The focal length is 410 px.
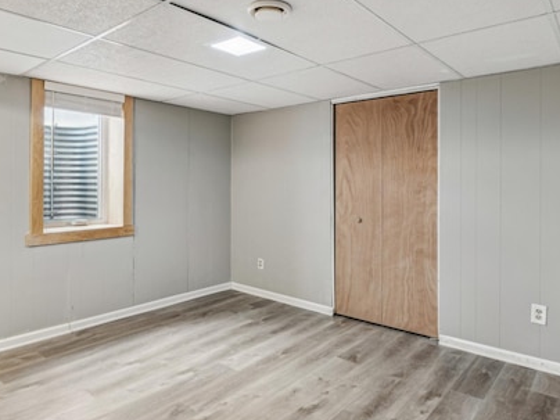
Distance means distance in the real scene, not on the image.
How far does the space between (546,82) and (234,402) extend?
315 centimetres

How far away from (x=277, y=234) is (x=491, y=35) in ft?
9.88

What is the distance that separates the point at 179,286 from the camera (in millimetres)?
4661

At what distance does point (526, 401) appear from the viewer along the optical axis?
275cm

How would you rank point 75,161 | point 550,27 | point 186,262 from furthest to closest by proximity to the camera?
point 186,262 → point 75,161 → point 550,27

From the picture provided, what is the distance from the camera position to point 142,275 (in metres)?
4.29

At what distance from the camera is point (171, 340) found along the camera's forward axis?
3.58 metres

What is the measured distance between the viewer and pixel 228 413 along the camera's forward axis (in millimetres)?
2514

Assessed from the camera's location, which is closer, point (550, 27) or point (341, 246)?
point (550, 27)

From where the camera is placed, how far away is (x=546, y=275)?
3150 mm

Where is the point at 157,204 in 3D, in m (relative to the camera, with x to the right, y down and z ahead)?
(-1.35, -0.07, 4.41)

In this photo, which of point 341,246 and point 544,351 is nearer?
point 544,351

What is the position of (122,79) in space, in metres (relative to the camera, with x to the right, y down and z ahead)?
(-1.35, -1.11, 3.36)

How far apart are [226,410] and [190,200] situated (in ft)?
8.80

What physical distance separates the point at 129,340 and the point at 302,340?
4.96 feet

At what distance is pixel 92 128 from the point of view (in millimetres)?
4004

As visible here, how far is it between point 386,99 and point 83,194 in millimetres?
3122

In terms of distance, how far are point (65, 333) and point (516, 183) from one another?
158 inches

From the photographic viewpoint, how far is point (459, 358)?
3.37m

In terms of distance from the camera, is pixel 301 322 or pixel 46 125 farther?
pixel 301 322

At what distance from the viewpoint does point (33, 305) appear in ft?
11.4

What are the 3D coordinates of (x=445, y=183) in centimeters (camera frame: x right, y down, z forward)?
(142, -24, 359)

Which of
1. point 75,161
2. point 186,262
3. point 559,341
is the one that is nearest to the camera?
point 559,341
